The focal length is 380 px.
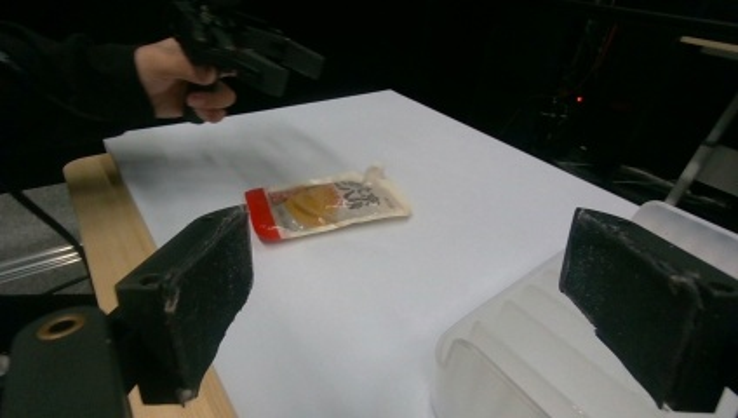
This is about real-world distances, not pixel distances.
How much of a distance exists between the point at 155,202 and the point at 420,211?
27.8cm

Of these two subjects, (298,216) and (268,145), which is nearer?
(298,216)

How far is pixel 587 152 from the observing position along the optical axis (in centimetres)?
213.8

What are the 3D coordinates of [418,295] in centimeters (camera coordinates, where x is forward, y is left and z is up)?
(31.6, -4.2, -7.2)

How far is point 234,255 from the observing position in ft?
0.270

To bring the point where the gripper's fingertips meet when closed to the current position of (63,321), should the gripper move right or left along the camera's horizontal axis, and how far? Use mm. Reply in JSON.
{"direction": "left", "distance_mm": 57}

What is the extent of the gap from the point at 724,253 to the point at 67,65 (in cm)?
53.5

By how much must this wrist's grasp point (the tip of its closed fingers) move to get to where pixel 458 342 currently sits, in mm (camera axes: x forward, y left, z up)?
(65, -34, -56)

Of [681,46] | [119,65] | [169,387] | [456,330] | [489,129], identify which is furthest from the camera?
[489,129]

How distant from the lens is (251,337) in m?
0.269

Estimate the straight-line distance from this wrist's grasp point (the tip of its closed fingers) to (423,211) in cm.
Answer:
31.0

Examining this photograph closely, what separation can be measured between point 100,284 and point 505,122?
1.664 m

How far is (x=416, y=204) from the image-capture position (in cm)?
42.7

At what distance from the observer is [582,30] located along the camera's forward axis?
187.1cm

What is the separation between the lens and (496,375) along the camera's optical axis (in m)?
0.165

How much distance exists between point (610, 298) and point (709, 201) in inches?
86.96

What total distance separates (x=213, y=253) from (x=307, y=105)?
61.1 cm

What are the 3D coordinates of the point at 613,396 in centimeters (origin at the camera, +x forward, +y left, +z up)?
(19.1, -12.5, -9.6)

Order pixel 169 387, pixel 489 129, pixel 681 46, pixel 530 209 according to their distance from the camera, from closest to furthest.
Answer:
pixel 169 387, pixel 530 209, pixel 681 46, pixel 489 129

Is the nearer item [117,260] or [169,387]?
[169,387]

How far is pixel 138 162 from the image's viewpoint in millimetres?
449

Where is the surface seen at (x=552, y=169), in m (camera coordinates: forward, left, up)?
(0.534, -0.261, 0.055)

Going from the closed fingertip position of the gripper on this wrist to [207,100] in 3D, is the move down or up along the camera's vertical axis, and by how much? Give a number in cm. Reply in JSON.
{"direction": "up", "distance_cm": 11.2}

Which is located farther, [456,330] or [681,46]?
[681,46]

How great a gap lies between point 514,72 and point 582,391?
1.587 m

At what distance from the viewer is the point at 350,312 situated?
0.295m

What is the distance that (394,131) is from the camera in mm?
595
